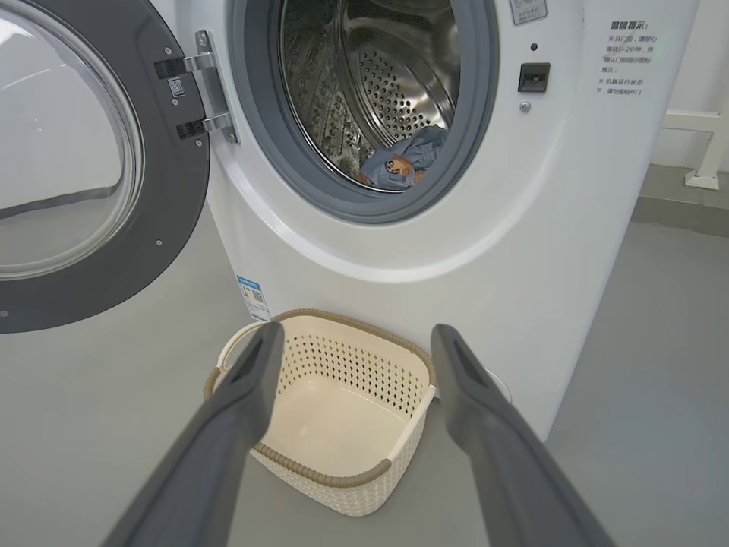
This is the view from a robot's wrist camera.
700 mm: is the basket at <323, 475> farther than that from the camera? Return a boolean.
false

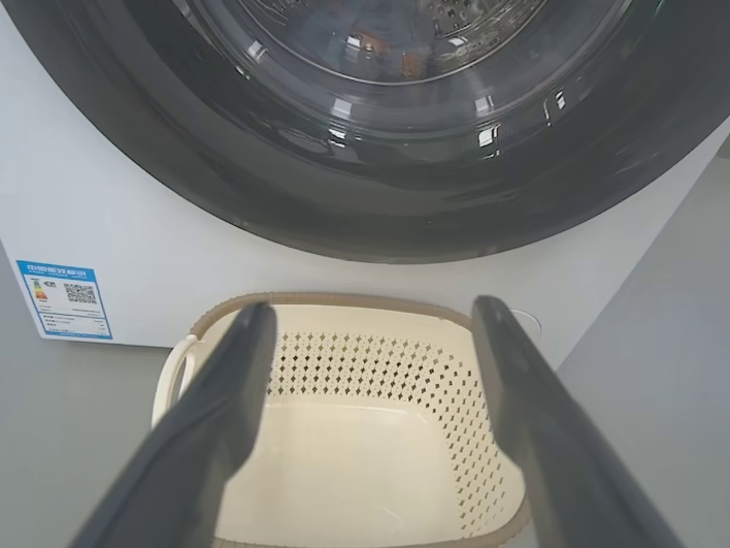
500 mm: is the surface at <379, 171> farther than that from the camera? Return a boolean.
false

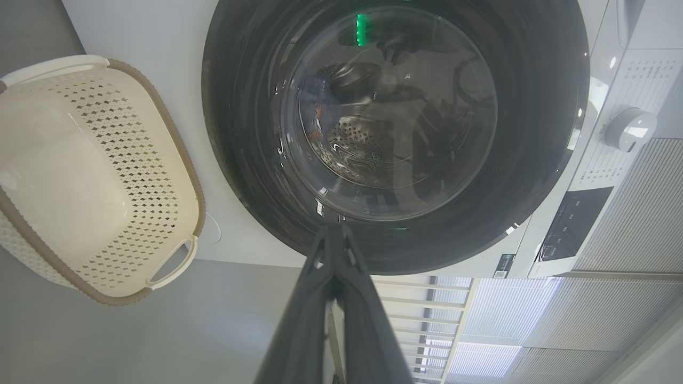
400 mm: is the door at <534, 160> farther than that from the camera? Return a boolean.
false

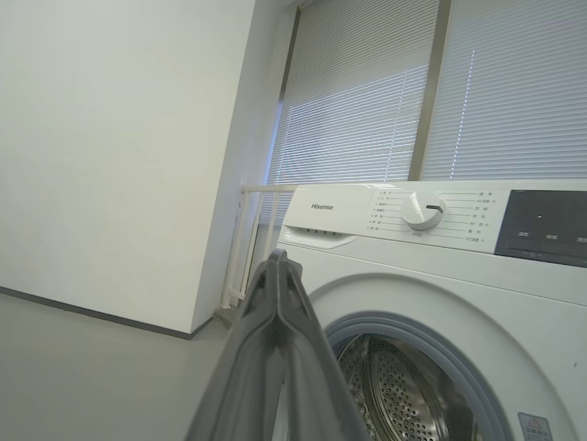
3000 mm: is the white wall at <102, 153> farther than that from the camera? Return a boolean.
false

